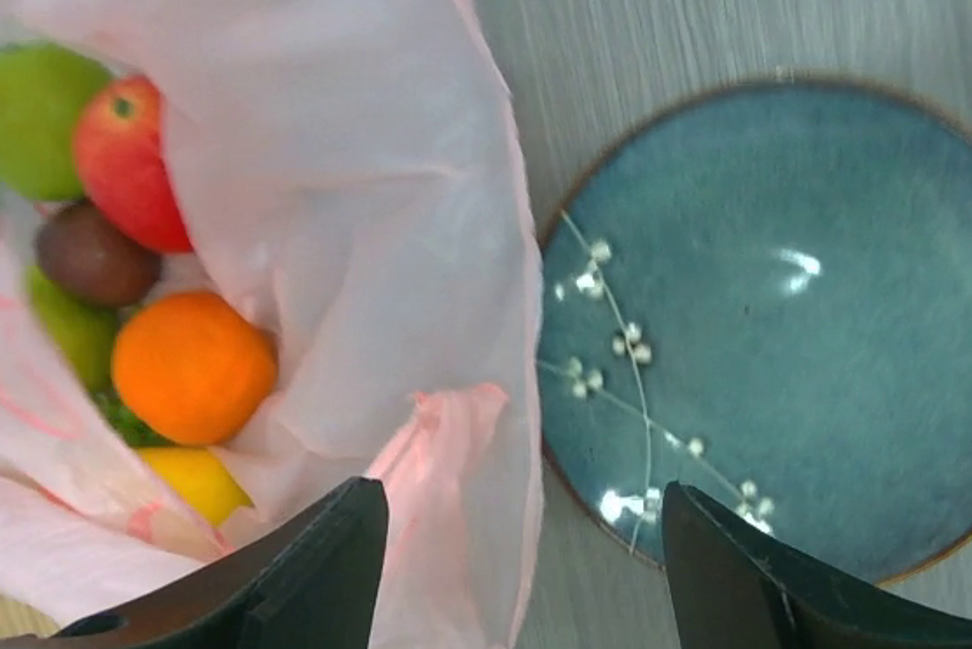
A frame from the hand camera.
### Is there more horizontal room between the red apple located at (124, 153) and the right edge of the photo than between it and the left edge?
yes

### To make the green apple located at (30, 105)'s bounding box enclose the yellow mango as well, do you extend it on the right or left side?
right

### If a wiper moved leftward across the whole photo, which would it pass later, the green apple located at (30, 105) or the yellow mango?
the green apple

